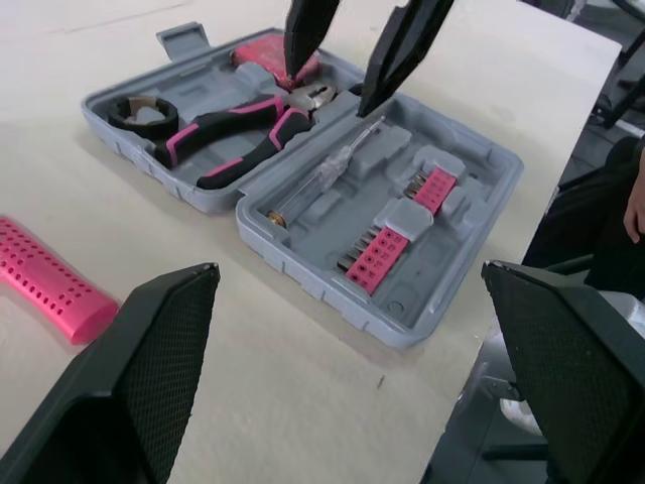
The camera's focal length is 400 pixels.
To stack the pink bit strip on top of the tape roll, which way across the picture must the pink bit strip be moved, right or left? Return JSON.
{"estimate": "left"}
Which side edge of the image, right or left, would the tape roll reach first if pushed sideways along the shortest route out? Return JSON.
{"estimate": "left"}
Zoomed in at the top of this image and scrolling down, which of the tape roll or the pink bit strip comes into view first? Return JSON.
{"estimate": "the tape roll"}
